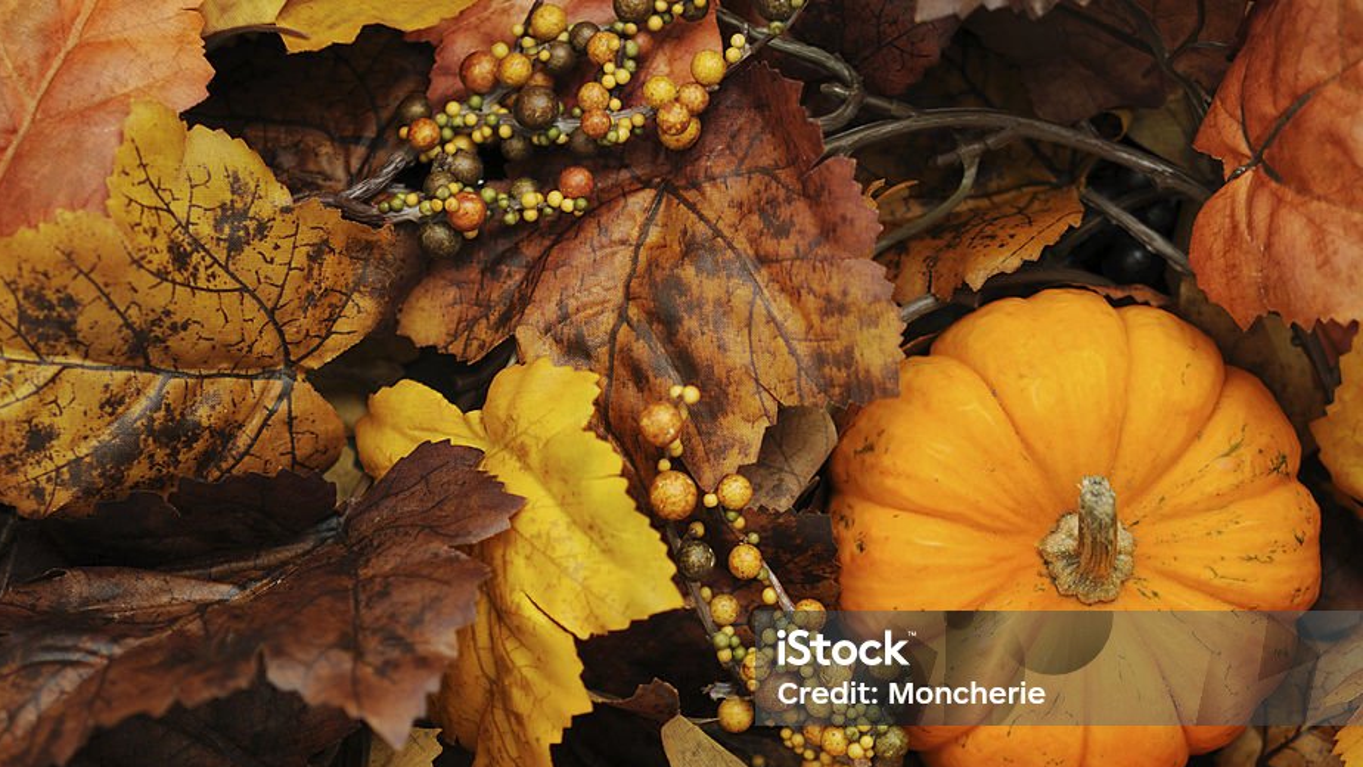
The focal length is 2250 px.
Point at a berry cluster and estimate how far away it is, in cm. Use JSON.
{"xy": [753, 660], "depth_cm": 41.6}
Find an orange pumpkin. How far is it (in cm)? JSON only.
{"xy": [1073, 512], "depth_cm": 42.8}
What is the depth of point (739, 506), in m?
0.41
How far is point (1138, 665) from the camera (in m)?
0.43
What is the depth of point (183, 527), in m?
0.40
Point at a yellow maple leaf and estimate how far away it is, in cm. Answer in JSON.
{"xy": [533, 568], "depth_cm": 39.0}
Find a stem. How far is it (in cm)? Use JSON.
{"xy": [1021, 129], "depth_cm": 42.9}
